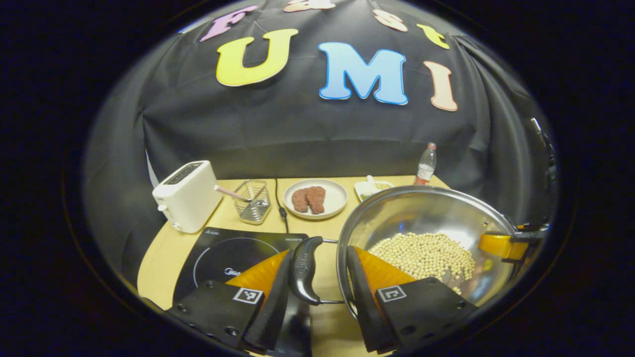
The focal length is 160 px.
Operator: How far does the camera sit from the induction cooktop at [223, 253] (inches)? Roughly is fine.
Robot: ~11 in
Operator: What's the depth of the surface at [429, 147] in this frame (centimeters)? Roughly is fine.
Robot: ~46 cm
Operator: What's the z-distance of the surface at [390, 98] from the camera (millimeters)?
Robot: ~515 mm
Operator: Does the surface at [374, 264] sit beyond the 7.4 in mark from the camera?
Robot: No
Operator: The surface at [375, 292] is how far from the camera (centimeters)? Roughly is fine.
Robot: ~7 cm
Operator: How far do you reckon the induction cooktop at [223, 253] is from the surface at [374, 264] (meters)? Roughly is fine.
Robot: ~0.34 m
